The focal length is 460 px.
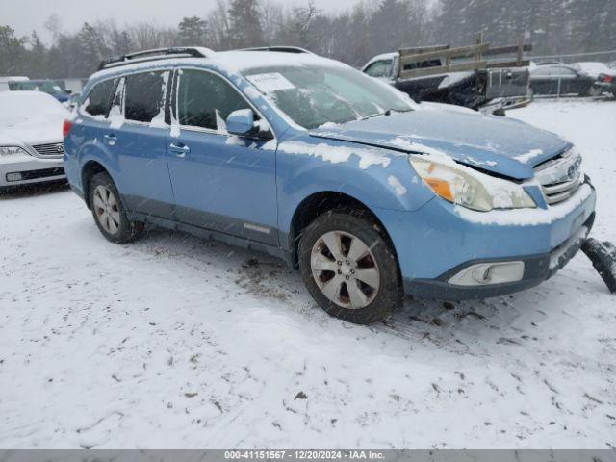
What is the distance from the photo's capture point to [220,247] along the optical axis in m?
4.87

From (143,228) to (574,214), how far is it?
4.16 metres

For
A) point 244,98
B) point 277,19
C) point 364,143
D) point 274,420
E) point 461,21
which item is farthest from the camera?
point 277,19

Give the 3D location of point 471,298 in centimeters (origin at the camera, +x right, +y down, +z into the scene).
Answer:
(96, 40, 273)

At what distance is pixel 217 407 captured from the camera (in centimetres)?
254

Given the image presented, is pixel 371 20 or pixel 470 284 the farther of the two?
pixel 371 20

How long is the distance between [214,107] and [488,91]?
6834mm

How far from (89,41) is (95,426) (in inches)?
3160

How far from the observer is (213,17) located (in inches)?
2931

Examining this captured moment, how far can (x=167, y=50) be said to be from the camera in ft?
14.2

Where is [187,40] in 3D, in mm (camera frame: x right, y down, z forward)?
(-16321, -25684, 62562)

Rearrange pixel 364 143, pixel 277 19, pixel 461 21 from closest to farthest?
pixel 364 143
pixel 461 21
pixel 277 19

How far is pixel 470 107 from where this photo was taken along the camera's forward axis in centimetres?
916

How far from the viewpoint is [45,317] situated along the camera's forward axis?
3.63m

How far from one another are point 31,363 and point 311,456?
2030 millimetres

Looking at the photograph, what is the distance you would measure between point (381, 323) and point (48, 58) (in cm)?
7847

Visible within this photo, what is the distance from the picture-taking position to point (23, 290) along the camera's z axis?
4164 mm

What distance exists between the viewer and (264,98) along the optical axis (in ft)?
11.2

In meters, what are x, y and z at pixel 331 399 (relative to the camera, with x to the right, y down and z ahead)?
(0.13, 0.93, 2.55)

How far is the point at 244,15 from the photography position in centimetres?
5528

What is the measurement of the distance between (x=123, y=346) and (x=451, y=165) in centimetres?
244

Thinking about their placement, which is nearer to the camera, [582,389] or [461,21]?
[582,389]

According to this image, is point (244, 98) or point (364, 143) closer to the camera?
point (364, 143)
